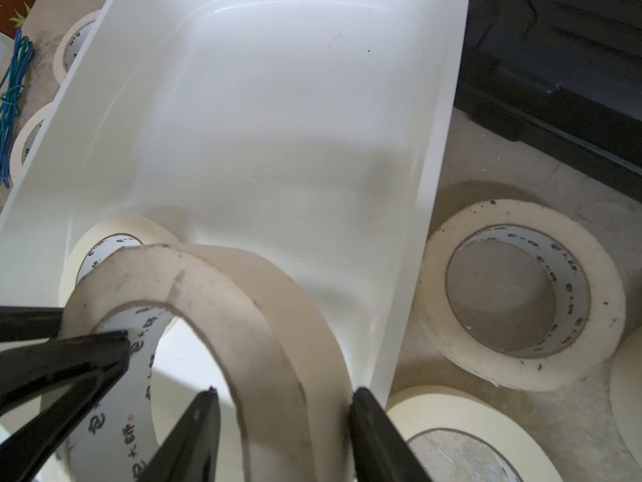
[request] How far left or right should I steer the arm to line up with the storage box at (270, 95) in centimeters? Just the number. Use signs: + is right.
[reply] -1.3
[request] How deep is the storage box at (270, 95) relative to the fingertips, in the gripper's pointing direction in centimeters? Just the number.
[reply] 29.8
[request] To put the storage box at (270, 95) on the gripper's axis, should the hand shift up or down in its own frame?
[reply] up
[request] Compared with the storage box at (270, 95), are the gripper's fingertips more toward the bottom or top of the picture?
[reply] bottom
